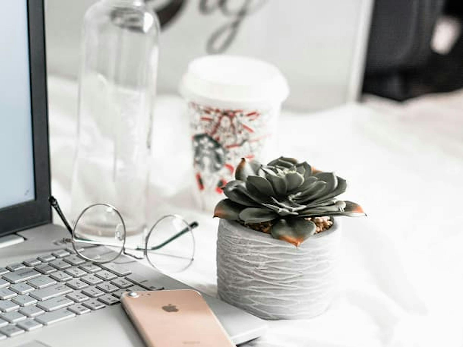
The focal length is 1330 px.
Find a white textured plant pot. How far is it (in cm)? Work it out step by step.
Position in the image: (275, 271)
Edge pixels: (217, 262), (335, 282)
Size in the image = sqrt((335 - 217)**2 + (282 - 262)**2) = 120 px
Actual size ~ 8.8 cm
Distance = focal length * actual size / size in the image = 1330 * 8.8 / 120 = 97.5 cm
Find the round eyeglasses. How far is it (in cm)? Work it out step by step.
Position in the image: (111, 238)
Edge pixels: (65, 226), (195, 249)
Size in the image = sqrt((195 - 65)**2 + (249 - 226)**2) = 132 px
Actual size ~ 10.8 cm
Distance = focal length * actual size / size in the image = 1330 * 10.8 / 132 = 108.8 cm
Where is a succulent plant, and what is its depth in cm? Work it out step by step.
Position in the image: (283, 198)
Edge pixels: (223, 192), (360, 206)
Size in the image = sqrt((360 - 223)**2 + (206 - 192)**2) = 138 px
Actual size ~ 10.0 cm
Distance = focal length * actual size / size in the image = 1330 * 10.0 / 138 = 96.4 cm
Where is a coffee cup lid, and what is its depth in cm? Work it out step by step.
Position in the image: (232, 80)
Edge pixels: (182, 79), (287, 83)
Size in the image = sqrt((287 - 182)**2 + (83 - 79)**2) = 105 px
Actual size ~ 9.1 cm
Distance = focal length * actual size / size in the image = 1330 * 9.1 / 105 = 115.3 cm
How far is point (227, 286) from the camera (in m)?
0.992
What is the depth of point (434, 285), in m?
1.071
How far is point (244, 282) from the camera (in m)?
0.978
